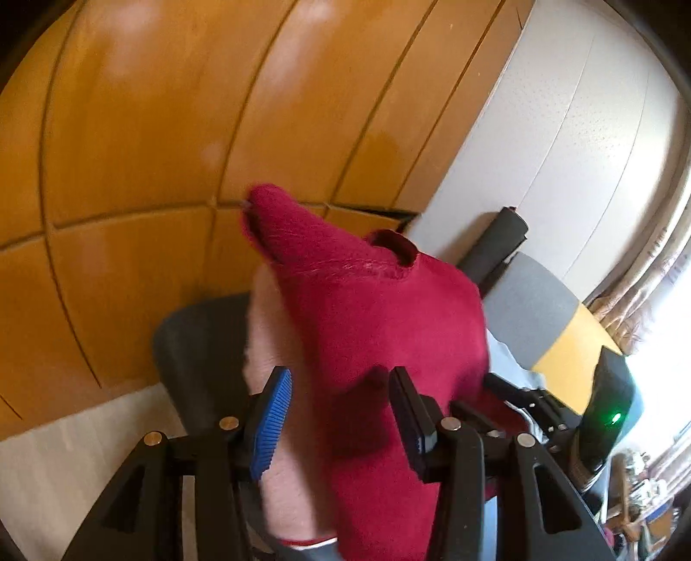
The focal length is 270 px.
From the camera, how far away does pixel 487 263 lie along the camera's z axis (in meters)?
1.03

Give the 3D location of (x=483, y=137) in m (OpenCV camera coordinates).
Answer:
(0.727, -0.825, 1.017)

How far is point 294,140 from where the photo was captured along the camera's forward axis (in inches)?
20.05

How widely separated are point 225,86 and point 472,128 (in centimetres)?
125.0

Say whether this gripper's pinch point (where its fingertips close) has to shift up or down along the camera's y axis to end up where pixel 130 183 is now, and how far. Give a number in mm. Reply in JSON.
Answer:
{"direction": "up", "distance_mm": 234}

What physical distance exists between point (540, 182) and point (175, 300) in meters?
1.52

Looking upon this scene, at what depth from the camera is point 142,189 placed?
13.47 inches

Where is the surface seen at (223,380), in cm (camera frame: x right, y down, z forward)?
(-20.2, 14.0, 41.1)

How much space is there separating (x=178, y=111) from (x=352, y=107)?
41.8cm

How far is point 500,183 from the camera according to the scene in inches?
41.17

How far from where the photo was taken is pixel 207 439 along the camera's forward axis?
68 millimetres

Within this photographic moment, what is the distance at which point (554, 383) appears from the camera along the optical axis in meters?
0.81

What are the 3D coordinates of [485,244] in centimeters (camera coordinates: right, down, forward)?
(65.0, -24.9, 104.7)

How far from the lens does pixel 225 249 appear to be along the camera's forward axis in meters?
0.60

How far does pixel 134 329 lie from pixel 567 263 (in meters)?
1.66

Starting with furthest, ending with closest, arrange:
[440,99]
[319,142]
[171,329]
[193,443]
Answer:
[440,99], [319,142], [171,329], [193,443]

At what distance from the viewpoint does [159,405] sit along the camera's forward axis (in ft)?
2.17

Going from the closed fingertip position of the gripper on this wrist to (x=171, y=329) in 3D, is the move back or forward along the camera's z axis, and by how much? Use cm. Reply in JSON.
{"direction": "forward", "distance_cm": 29.5}

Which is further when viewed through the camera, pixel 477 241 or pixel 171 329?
pixel 477 241

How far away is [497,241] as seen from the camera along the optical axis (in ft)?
3.31

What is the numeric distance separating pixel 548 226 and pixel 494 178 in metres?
0.36

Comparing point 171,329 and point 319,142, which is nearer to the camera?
point 171,329

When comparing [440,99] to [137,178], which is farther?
[440,99]

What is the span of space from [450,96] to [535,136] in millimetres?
532

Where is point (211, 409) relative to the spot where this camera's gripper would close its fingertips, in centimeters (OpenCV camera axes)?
(-20.7, 14.3, 23.4)

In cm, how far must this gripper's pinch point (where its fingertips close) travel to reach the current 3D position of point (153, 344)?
42.3

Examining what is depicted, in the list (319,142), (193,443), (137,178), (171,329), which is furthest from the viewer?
(319,142)
